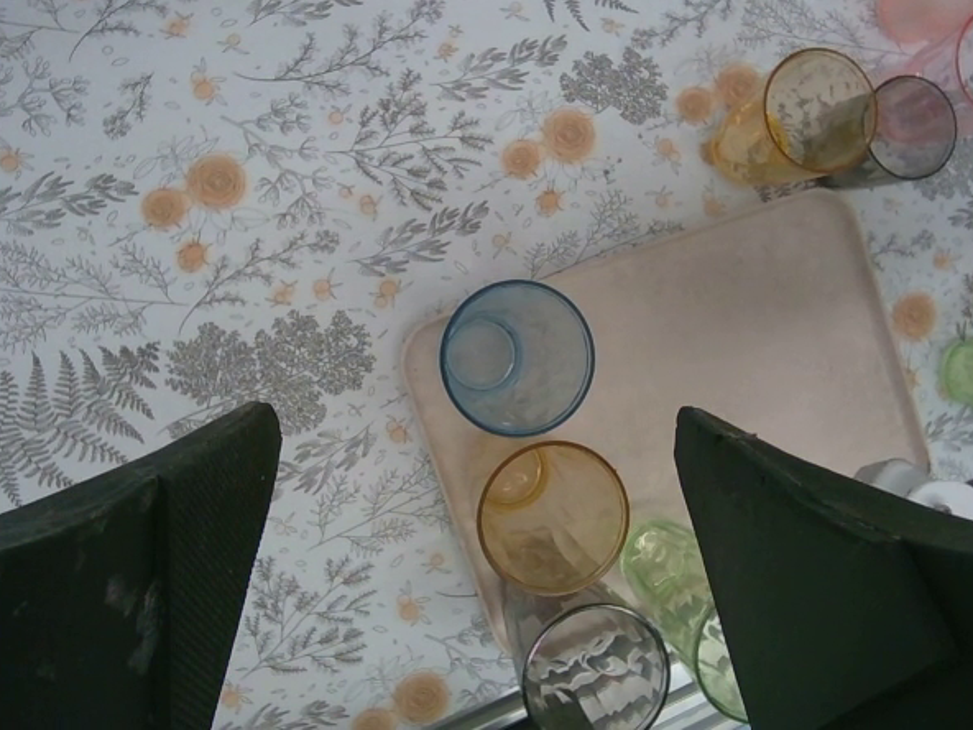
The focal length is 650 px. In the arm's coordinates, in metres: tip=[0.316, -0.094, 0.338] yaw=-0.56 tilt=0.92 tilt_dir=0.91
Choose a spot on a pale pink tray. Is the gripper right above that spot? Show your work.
Pale pink tray: at (750, 319)
Spot straight below the gripper: (418, 380)
Gap right in the image: about 0.261 m
Gap up in the image: about 0.047 m
Image right, in the arm's axes = (cos(yaw), sin(yaw)) = (cos(-0.56), sin(-0.56)) = (0.847, -0.531)
Image up, in the arm's axes = (-sin(yaw), cos(yaw)) = (0.531, 0.847)
Move = gap right * image right + gap up * image up = 0.261 * (0.847, -0.531) + 0.047 * (0.531, 0.847) = (0.246, -0.099) m
Goal = tip + move = (0.316, -0.094) + (0.246, -0.099) = (0.562, -0.193) m
Distance to move = sqrt(0.246^2 + (-0.099)^2) = 0.265 m
Lined up (within 0.02 m)? 0.265 >= 0.02, so no
